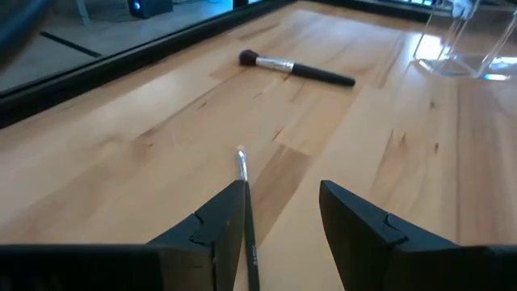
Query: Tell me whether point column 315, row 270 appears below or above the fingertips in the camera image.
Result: In the camera image, point column 315, row 270 is below the fingertips.
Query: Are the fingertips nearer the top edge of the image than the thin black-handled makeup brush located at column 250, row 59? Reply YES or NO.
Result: NO.
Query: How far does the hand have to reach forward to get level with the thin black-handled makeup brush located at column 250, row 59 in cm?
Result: About 24.2 cm.
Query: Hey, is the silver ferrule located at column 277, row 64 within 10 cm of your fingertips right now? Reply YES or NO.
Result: NO.
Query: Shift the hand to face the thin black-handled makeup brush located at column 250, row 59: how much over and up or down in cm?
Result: It needs 2.3 cm left and 4.8 cm up.
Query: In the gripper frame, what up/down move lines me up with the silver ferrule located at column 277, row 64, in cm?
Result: The gripper should go 4.3 cm up.
